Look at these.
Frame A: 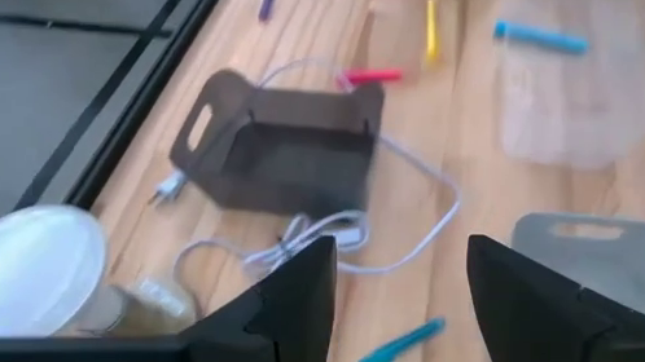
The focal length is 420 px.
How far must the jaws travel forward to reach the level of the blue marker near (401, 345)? 20.1 centimeters from the fingertips.
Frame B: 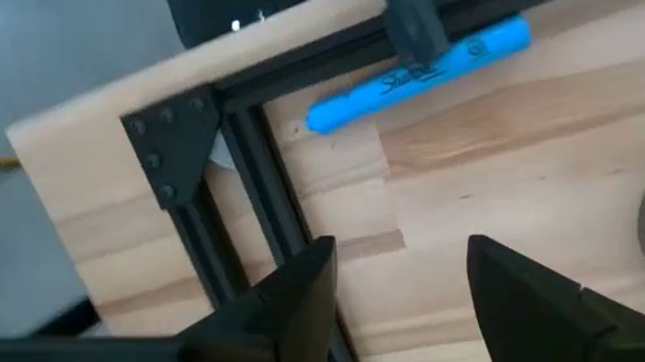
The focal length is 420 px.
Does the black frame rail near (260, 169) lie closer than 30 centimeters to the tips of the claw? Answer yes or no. Yes.
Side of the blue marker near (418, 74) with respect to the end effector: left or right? For the blue marker near (418, 74), it's right.
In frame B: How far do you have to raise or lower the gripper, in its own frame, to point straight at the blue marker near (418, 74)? Go 3.6 centimeters up.
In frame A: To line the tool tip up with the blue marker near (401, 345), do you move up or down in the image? Down, as the camera sees it.
